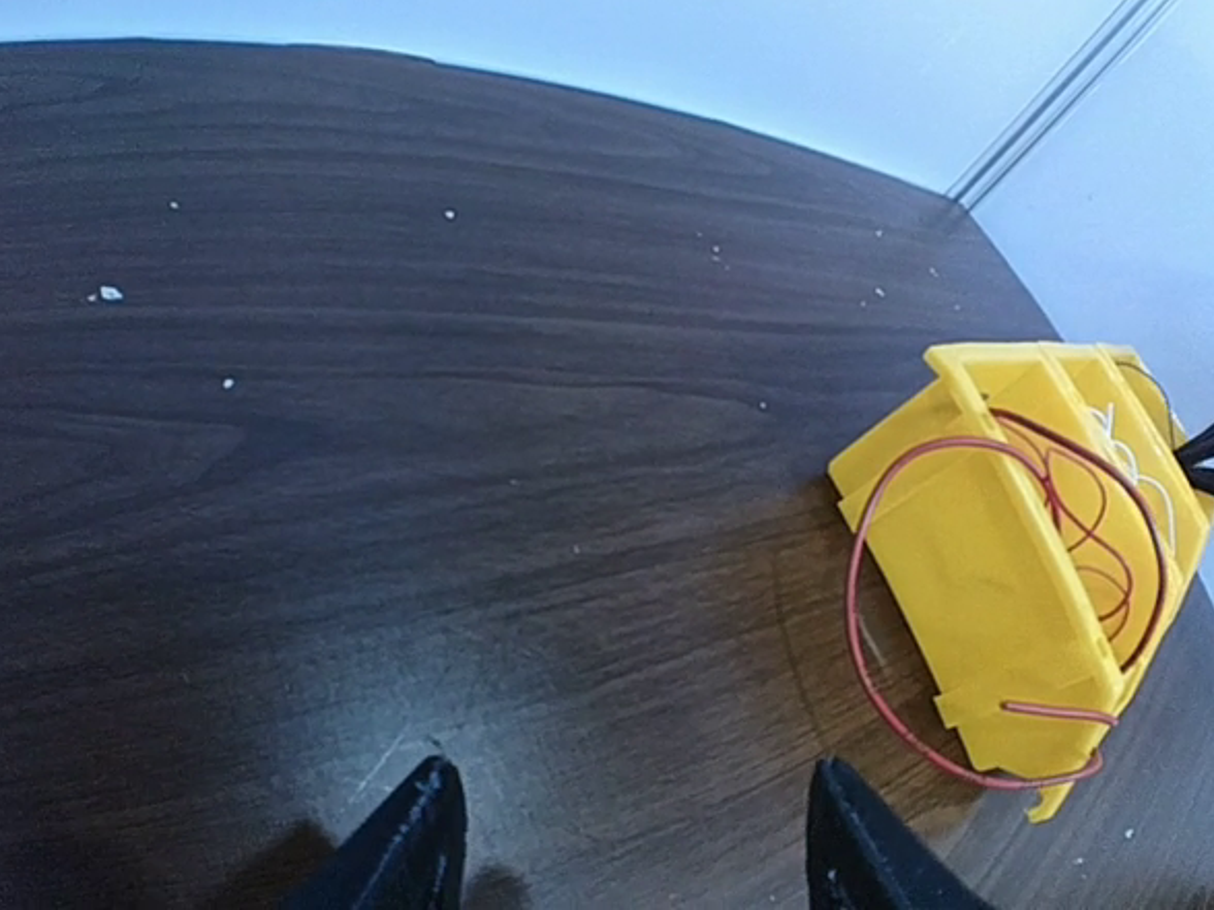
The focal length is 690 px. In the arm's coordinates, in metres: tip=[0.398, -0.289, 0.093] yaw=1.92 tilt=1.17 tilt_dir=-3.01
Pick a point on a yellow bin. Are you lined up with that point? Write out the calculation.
Yellow bin: pixel (1004, 605)
Going straight down, the gripper lands at: (484, 839)
Gap right in the picture ≈ 0.165 m
Gap up in the picture ≈ 0.077 m
Picture right, in the arm's axes = (cos(yaw), sin(yaw)) = (cos(1.92), sin(1.92)) = (-0.342, 0.940)
Picture up, in the arm's axes = (-sin(yaw), cos(yaw)) = (-0.940, -0.342)
Move = gap right × picture right + gap up × picture up = 0.165 × (-0.342, 0.940) + 0.077 × (-0.940, -0.342) = (-0.129, 0.129) m
Target = tip + move = (0.398, -0.289) + (-0.129, 0.129) = (0.269, -0.160) m
Length of the move = √((-0.129)² + 0.129²) = 0.182 m
Lined up (within 0.02 m)? 0.182 ≥ 0.02, so no
